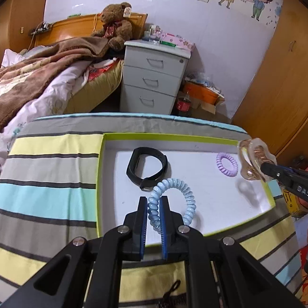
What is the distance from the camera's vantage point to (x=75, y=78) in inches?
21.30

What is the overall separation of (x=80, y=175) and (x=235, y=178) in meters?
0.262

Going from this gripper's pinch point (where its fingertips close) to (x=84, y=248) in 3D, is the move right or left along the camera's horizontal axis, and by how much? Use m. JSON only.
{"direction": "left", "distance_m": 0.033}

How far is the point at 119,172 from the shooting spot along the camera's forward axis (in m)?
0.199

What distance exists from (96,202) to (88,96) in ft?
2.247

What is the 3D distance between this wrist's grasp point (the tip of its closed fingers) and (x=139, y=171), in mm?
83

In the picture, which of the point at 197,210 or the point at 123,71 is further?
the point at 123,71

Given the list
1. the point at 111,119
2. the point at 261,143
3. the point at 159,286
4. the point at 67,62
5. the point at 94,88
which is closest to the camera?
the point at 159,286

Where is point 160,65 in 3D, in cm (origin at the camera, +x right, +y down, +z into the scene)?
(4.3, -53.5, 76.5)

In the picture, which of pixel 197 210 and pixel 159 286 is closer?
pixel 159 286

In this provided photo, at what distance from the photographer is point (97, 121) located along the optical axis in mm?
261

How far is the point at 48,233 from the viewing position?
0.121 metres

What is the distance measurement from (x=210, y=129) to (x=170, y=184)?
0.244 meters

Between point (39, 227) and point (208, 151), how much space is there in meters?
0.302

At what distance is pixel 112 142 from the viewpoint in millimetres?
211

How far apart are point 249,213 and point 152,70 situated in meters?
0.881

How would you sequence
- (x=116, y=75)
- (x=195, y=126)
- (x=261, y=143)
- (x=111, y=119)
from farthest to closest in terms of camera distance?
(x=116, y=75) > (x=195, y=126) > (x=111, y=119) > (x=261, y=143)

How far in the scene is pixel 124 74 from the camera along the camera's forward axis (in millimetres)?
843

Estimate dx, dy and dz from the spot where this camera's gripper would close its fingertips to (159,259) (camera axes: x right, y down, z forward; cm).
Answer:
(0.8, 7.7, 0.7)

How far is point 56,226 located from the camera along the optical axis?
0.428 feet

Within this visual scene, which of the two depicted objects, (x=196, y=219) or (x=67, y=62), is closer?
(x=196, y=219)

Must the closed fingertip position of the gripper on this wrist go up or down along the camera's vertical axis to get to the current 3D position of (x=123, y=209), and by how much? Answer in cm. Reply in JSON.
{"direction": "down", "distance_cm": 2.4}

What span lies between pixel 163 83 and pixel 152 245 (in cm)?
90.9

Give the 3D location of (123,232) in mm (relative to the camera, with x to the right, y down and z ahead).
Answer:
(-17, 42, 69)

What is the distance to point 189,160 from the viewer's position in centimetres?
24.2

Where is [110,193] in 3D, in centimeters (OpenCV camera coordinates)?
(-5.6, 5.0, 17.5)

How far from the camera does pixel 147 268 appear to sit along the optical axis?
0.125m
